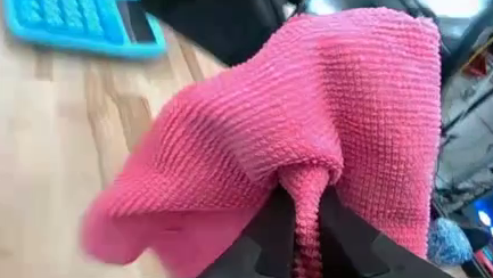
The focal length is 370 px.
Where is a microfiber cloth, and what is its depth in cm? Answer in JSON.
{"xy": [315, 117], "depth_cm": 9.1}
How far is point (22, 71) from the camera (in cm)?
34.4
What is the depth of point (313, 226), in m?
0.085
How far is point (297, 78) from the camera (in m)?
0.091
